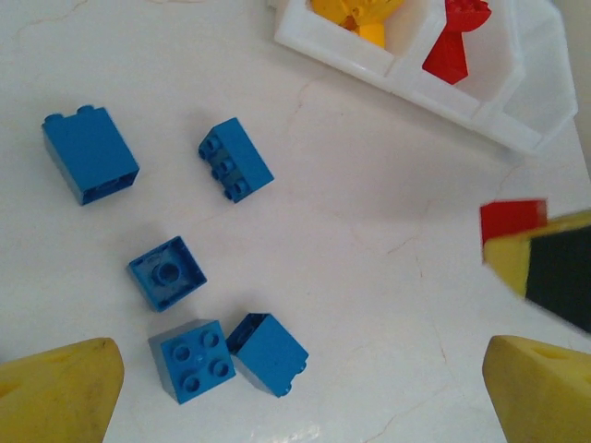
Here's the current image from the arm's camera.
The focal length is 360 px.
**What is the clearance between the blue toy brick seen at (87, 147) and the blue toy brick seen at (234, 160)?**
about 4 centimetres

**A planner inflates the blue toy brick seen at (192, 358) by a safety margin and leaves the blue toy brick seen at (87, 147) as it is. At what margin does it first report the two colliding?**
about 8 centimetres

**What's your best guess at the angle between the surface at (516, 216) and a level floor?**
about 59°

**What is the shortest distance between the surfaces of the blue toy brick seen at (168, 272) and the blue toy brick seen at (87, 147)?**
about 4 centimetres

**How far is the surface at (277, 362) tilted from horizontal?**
about 0°

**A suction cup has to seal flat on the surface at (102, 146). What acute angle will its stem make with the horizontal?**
about 90°

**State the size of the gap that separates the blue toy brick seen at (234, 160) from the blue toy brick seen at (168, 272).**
about 5 centimetres

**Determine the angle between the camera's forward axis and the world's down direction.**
about 33°

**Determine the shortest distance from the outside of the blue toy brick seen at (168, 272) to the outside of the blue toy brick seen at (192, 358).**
about 1 centimetre

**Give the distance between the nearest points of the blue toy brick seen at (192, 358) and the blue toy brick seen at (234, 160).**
about 8 centimetres

